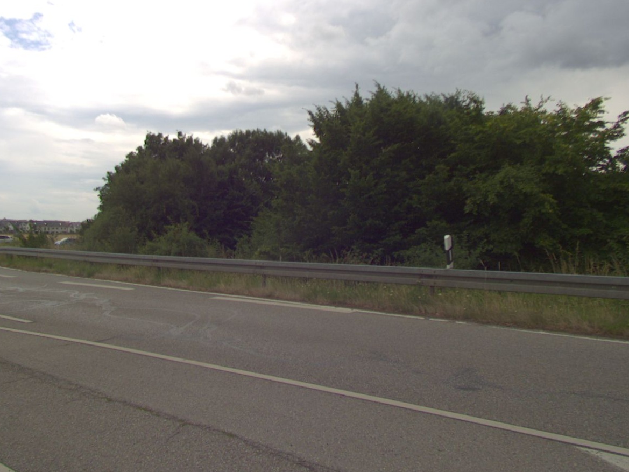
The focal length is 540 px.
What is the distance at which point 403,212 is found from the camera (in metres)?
18.0

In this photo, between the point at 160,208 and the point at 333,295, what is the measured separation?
16.1m

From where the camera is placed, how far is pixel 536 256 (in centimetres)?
1773

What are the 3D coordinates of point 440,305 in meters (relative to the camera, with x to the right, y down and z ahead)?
(2.06, 1.12, 9.52)

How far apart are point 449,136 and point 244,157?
20028 millimetres

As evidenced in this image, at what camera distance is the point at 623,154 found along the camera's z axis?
18.1m

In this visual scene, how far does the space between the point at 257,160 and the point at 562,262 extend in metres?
25.1

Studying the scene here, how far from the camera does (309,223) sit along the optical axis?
20.6 meters

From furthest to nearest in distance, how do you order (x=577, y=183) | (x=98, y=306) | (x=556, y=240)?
1. (x=577, y=183)
2. (x=556, y=240)
3. (x=98, y=306)

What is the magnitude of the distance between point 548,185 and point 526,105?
177 inches

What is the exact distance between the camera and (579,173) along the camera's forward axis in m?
16.8

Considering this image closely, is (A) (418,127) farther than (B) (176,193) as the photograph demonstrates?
No

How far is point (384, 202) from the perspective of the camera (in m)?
17.7

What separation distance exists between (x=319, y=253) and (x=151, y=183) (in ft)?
32.5

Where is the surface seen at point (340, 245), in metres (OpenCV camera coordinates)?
(0.78, 0.30, 17.97)

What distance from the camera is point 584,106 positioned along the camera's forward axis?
18681 millimetres

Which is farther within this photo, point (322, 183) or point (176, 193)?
point (176, 193)

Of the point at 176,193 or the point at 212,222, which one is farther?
the point at 212,222

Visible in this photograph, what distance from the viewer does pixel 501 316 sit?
8810 millimetres

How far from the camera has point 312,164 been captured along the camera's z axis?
17986 mm

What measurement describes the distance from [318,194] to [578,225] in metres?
7.99

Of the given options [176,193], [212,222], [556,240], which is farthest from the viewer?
[212,222]

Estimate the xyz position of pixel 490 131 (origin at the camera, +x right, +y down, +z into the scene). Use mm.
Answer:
(5230, -3088, 17272)
